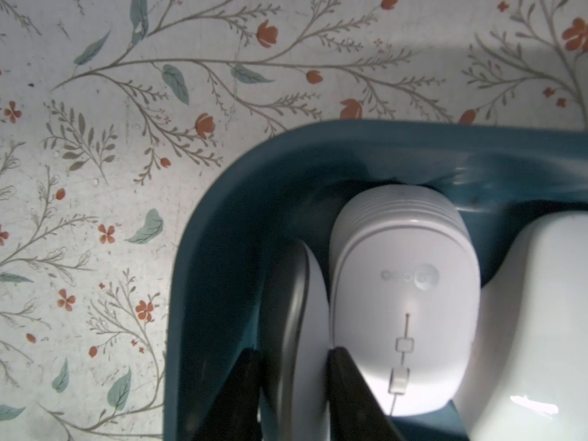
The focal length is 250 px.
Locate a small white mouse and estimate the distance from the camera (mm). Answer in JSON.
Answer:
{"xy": [403, 297], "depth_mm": 94}

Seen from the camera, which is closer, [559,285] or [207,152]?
[559,285]

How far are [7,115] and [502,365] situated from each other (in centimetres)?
28.6

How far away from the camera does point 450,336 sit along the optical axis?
0.313ft

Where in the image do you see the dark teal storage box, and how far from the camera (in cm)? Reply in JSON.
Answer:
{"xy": [204, 236], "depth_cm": 7.0}

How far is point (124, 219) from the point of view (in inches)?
5.78

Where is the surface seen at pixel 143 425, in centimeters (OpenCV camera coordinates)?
(-9.9, 12.6, 16.0)

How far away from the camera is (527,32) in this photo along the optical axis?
0.353 ft

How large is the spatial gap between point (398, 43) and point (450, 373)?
136 mm

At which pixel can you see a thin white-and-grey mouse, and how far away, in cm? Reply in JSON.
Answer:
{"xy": [297, 305], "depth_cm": 8.0}

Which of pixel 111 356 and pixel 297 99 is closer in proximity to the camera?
pixel 297 99

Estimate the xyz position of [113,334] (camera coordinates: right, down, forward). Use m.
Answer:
(-0.115, 0.068, 0.156)

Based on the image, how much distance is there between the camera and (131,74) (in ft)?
0.448

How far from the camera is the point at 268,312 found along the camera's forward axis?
8.4 centimetres

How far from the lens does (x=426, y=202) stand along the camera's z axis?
0.312ft

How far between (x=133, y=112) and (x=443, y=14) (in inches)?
6.39

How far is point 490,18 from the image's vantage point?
0.109 meters

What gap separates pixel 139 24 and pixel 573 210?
222 mm

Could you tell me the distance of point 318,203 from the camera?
0.401 feet
